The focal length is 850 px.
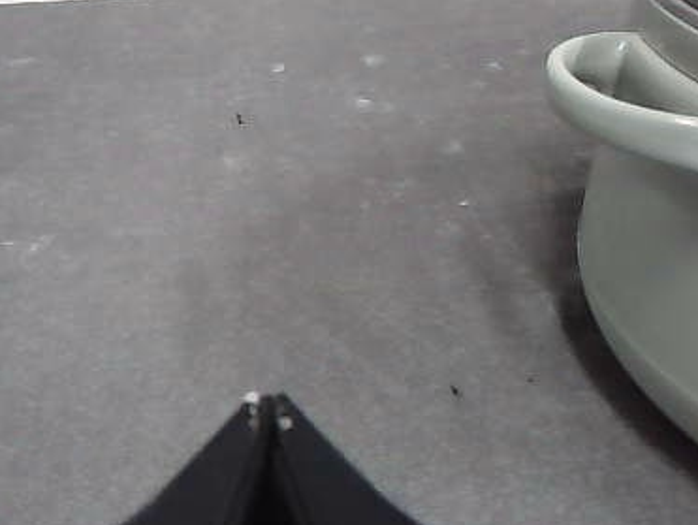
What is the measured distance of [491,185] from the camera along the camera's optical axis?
42.7 centimetres

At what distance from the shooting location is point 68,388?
0.995ft

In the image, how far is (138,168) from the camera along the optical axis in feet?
1.465

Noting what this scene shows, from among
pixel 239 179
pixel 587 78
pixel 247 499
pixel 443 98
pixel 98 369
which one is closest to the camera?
pixel 247 499

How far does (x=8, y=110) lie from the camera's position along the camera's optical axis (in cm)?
51.3

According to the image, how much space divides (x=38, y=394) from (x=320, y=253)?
0.136m

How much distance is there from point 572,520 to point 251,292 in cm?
15.4

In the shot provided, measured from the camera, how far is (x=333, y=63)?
569 millimetres

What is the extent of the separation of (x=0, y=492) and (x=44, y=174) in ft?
0.725

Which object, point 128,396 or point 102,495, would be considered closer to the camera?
point 102,495

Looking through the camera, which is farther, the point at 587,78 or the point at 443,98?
the point at 443,98

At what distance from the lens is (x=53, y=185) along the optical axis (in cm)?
43.2

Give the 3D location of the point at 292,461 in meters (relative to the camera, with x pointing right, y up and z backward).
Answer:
(-0.007, -0.025, -0.106)

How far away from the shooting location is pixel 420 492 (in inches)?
10.49

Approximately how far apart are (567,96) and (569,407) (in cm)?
12.0

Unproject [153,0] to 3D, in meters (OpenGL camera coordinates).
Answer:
(-0.161, 0.216, -0.692)

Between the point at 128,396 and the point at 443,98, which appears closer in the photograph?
the point at 128,396

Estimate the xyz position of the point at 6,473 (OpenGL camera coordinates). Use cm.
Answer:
(-11.1, -6.8, -27.0)

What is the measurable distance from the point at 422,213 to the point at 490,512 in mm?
175

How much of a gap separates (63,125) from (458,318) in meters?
0.281

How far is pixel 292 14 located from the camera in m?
0.655

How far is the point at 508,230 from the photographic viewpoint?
0.391 m

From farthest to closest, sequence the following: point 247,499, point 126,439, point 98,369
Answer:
point 98,369 > point 126,439 > point 247,499
